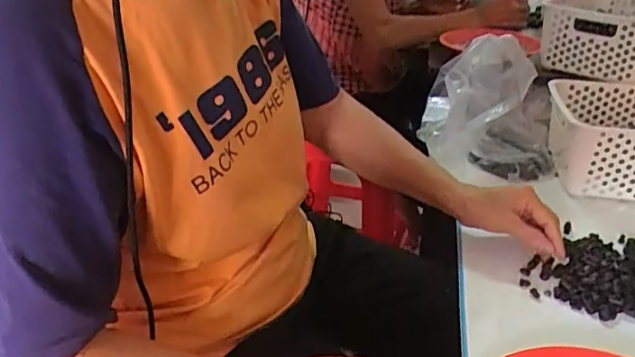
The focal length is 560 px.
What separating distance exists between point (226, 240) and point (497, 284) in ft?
0.983

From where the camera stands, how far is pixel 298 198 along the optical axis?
0.694 m

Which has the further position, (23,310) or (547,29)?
(547,29)

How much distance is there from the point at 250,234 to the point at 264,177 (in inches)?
2.56

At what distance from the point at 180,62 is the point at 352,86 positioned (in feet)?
2.407

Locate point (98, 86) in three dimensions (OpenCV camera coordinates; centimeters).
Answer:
(-17.9, -7.5, 45.9)

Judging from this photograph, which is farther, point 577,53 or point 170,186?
point 577,53

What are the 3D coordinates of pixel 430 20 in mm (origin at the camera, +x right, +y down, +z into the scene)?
(223, -312, 1103)

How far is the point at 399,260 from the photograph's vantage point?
30.36 inches

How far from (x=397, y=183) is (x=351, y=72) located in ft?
2.021

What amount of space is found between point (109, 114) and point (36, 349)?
0.198 meters

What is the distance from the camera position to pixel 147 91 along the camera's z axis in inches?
19.66

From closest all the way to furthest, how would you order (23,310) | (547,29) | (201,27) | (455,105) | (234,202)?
1. (23,310)
2. (201,27)
3. (234,202)
4. (455,105)
5. (547,29)

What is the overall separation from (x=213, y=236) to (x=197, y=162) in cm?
9.6

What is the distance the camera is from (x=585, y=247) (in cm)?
65.7

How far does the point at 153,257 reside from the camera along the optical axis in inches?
22.83

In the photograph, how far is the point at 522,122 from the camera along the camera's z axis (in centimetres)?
91.5

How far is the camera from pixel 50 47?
44.4 cm

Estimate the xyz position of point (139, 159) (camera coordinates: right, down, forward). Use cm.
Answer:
(-16.2, -1.8, 50.8)

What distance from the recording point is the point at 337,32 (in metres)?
1.186

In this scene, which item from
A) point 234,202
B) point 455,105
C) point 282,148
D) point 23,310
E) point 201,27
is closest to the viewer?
point 23,310

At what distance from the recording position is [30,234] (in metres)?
0.442

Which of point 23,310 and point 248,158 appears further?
point 248,158
